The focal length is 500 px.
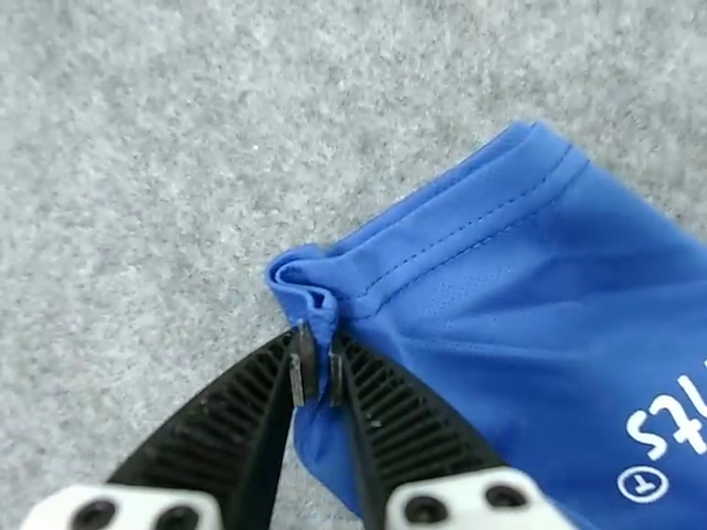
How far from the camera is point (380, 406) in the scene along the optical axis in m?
0.097

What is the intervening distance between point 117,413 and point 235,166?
73 millimetres

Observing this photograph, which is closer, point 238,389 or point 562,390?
point 238,389

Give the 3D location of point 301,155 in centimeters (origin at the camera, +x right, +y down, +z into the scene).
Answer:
(-1.1, -2.8, 13.4)

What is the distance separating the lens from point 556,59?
0.451 ft

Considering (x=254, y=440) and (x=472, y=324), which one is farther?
(x=472, y=324)

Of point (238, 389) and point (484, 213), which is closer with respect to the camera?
point (238, 389)

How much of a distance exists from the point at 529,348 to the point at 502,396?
0.58 inches

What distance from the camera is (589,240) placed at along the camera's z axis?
0.125 m

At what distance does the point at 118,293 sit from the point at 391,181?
7.8cm

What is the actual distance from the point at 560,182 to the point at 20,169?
0.136 m

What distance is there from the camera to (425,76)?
135 mm

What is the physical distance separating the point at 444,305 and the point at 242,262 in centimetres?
5.5

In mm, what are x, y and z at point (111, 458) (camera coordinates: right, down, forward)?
(-62, 54, 136)

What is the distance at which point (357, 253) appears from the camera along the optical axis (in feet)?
0.418

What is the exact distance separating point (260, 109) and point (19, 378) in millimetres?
95

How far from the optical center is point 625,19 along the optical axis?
138mm

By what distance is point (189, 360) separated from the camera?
135mm

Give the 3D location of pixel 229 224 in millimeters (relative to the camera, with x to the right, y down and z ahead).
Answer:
(-30, -9, 134)

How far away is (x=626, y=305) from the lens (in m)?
0.127

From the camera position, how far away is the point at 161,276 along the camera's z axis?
133mm
